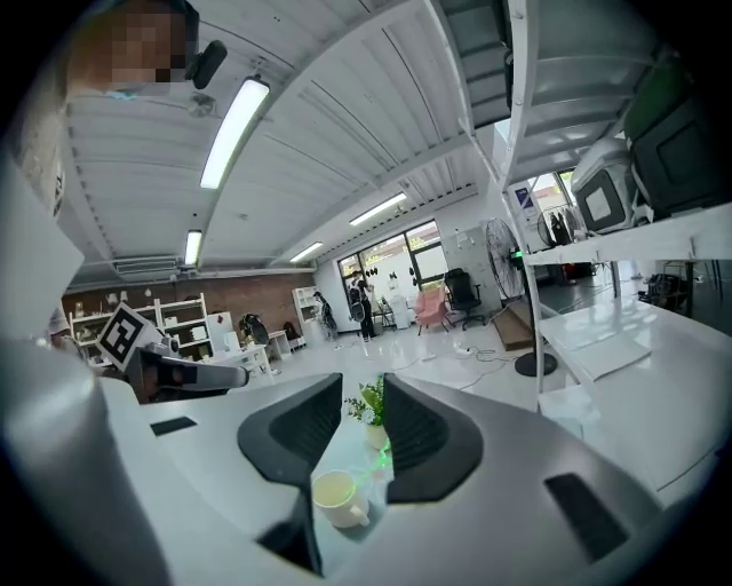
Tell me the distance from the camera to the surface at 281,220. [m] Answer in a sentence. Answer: By my estimate, the surface at 281,220 is 3.04 meters from the camera.
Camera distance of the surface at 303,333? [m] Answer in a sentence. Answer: The z-distance from the camera to the surface at 303,333 is 4.93 meters.
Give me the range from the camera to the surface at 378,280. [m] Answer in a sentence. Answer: The distance between the camera and the surface at 378,280 comes out to 4.94 meters.
